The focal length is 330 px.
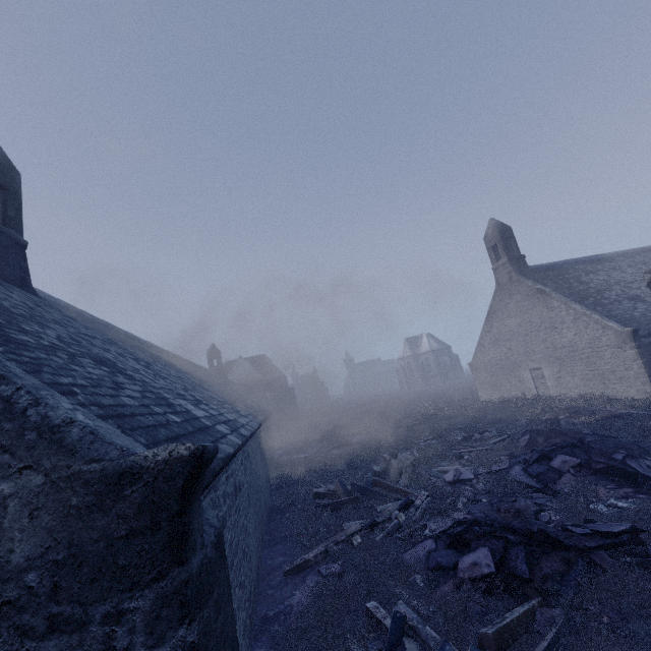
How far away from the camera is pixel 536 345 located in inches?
845

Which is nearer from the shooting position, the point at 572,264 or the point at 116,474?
the point at 116,474

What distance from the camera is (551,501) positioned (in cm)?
673

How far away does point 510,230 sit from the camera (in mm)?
23297

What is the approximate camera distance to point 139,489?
2012mm

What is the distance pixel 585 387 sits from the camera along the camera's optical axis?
18.4 metres

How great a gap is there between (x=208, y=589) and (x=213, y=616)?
0.67ft

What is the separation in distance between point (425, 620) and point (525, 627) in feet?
3.79

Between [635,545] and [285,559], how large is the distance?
21.2ft

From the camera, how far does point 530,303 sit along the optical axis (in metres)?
21.3

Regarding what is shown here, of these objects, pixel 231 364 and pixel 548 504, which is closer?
pixel 548 504

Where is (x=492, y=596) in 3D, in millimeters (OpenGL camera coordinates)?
(2329, -3774, -4531)

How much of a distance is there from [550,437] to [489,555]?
24.7ft

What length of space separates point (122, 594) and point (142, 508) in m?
0.46

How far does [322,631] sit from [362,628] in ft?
1.88

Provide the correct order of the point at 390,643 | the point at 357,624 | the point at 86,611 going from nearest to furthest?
the point at 86,611 < the point at 390,643 < the point at 357,624

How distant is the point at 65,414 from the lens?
2.16 meters

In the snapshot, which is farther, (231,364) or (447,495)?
(231,364)

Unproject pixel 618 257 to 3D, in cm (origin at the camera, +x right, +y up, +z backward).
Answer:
(2188, 504, -2427)

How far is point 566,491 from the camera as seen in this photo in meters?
7.28

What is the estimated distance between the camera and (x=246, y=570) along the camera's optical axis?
5.65 m

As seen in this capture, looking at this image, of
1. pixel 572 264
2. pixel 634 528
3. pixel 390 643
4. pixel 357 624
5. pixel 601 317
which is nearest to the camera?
pixel 390 643

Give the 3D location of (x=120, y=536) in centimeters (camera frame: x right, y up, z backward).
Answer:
(-122, -126, -194)
